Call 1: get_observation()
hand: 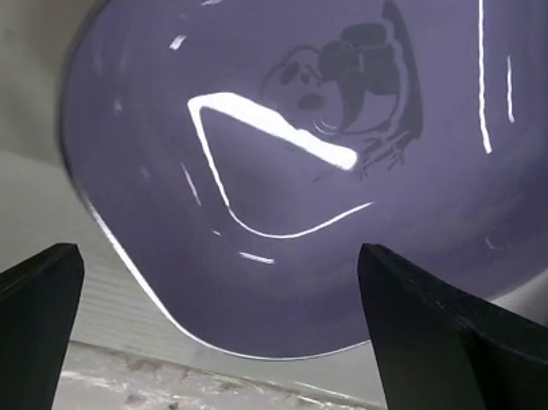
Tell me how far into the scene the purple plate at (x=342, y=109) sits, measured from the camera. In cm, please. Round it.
Approx. 17 centimeters
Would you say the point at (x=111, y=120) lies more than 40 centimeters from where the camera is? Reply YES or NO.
NO
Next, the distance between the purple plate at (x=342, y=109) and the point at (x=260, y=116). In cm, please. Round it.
Approx. 3 centimeters
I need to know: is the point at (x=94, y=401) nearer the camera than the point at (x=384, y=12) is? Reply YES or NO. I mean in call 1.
NO
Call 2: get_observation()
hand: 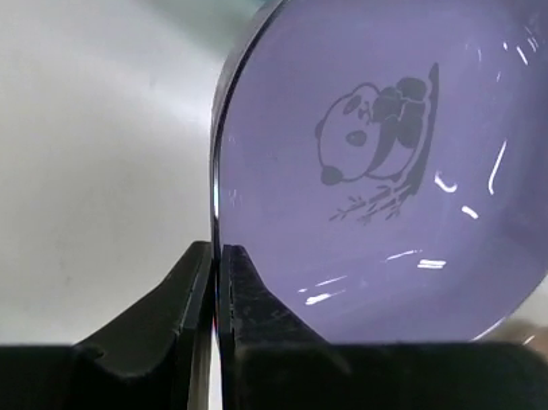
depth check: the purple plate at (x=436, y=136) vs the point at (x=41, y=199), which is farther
The point at (x=41, y=199)
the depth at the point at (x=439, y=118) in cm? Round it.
Approx. 18 centimeters
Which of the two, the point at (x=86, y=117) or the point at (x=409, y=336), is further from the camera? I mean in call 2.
The point at (x=86, y=117)
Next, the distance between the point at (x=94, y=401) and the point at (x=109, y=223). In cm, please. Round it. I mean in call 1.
Approx. 11 centimeters
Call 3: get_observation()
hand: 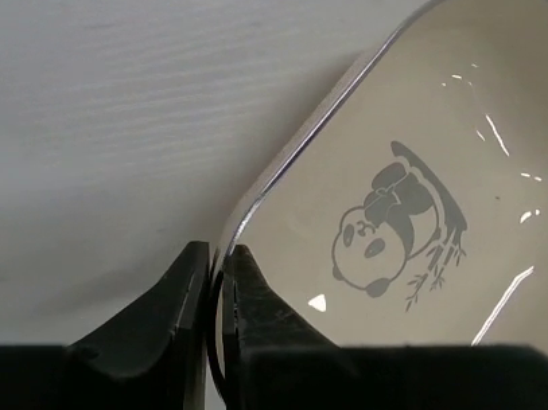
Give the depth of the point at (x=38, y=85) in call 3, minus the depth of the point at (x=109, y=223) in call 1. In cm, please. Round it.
-3 centimeters
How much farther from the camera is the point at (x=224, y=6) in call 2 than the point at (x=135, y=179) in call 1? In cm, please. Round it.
20 centimeters
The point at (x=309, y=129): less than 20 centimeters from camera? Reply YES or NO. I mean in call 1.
YES
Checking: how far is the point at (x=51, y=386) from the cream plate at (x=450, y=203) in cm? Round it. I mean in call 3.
Approx. 17 centimeters
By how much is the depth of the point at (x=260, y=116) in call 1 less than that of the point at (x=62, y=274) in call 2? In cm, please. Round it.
18 centimeters
